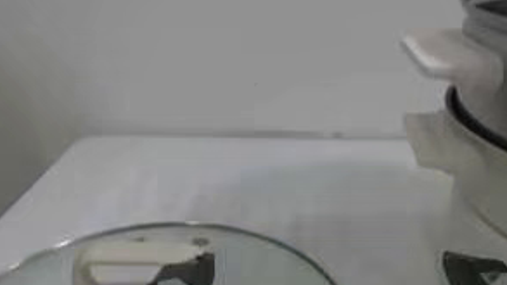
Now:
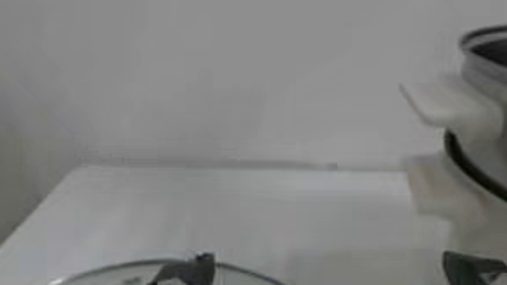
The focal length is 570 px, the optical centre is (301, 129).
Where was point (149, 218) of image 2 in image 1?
[154, 184]
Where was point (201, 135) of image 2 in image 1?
[205, 105]
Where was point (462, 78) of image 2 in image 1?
[464, 33]
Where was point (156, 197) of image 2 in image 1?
[161, 165]
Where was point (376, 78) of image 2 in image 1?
[380, 46]
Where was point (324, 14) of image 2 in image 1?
out of view
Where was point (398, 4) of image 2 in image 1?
out of view
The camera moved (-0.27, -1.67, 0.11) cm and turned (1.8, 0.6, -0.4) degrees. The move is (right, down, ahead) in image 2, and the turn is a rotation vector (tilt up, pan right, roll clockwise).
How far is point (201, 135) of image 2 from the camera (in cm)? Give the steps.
In image 1: (205, 105)
Lens distortion: small
Corrected for the turn = (205, 105) rotated by (-1.8, -0.6, 0.4) degrees = (199, 122)
Disparity in y = 122 - 135 = -13 px
Pixels from centre = 122 - 129 = -7 px
Depth = (focal length * move down - pixels from centre * move ahead) / disparity = (570 * (-1.67) - (-7) * 0.11) / (-13) = (-951.9 - (-0.77)) / (-13) = -951.13 / (-13) = 73.2 cm
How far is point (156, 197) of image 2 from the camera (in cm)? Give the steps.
In image 1: (161, 165)
Lens distortion: small
Corrected for the turn = (161, 165) rotated by (-1.8, -0.6, 0.4) degrees = (154, 182)
Disparity in y = 182 - 197 = -15 px
Pixels from centre = 182 - 129 = 53 px
Depth = (focal length * move down - pixels from centre * move ahead) / disparity = (570 * (-1.67) - 53 * 0.11) / (-15) = (-951.9 - 5.83) / (-15) = -957.73 / (-15) = 63.8 cm
